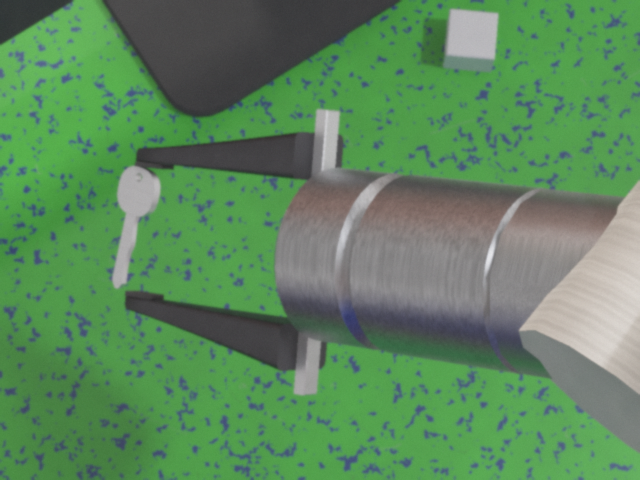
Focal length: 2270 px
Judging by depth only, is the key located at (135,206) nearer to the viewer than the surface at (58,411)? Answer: yes
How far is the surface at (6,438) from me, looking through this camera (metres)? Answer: around 1.34 m
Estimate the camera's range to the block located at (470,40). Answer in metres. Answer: around 1.36 m
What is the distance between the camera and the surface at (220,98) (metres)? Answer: around 1.37 m
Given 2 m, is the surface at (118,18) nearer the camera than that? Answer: yes
